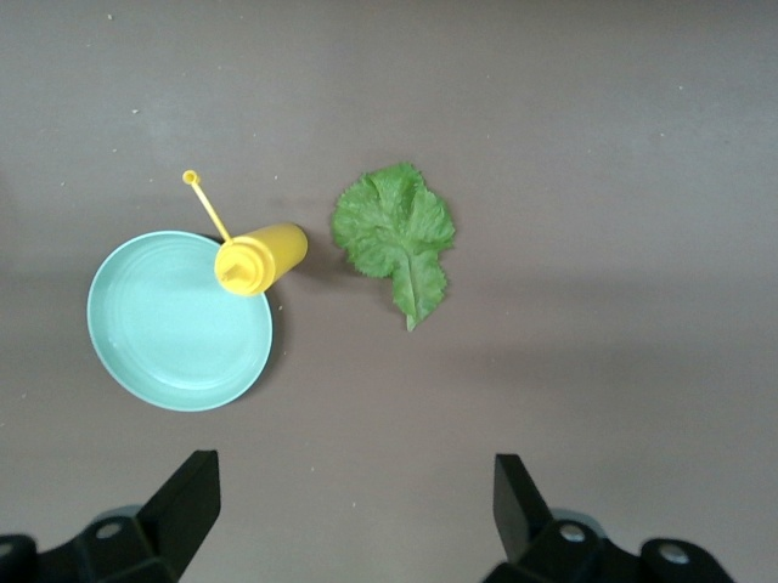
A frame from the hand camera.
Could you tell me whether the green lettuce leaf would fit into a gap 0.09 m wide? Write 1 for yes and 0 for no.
0
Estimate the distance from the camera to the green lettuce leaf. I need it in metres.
Approx. 0.482 m.
